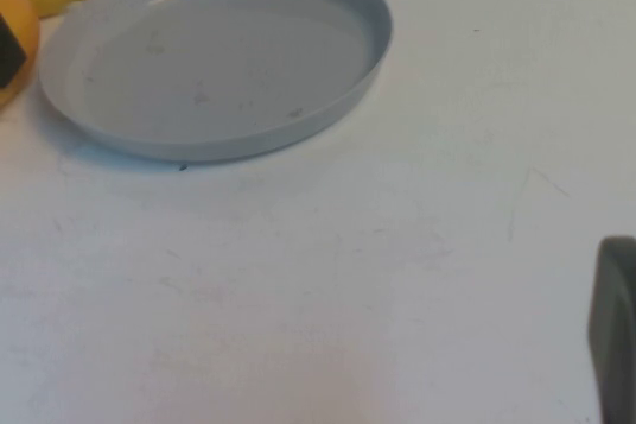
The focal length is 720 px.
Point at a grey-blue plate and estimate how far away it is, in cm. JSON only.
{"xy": [215, 55], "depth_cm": 41.9}
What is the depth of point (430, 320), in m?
0.282
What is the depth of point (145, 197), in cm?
33.7
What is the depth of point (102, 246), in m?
0.315
